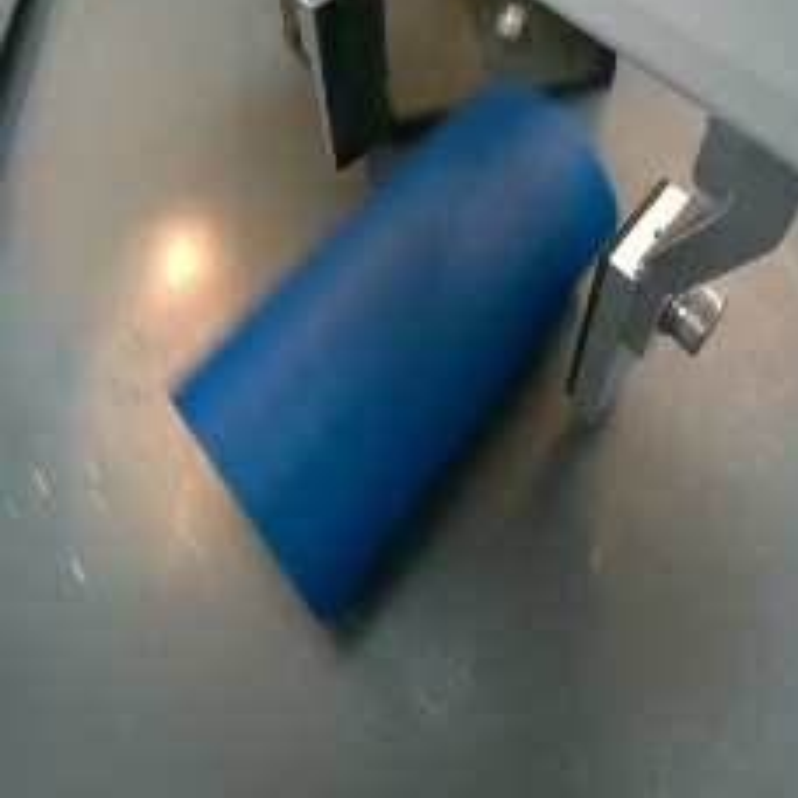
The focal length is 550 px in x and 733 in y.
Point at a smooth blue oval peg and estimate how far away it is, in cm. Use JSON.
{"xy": [330, 411], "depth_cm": 10.2}
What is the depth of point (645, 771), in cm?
10.3
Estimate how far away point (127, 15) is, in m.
0.238
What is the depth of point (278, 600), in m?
0.122
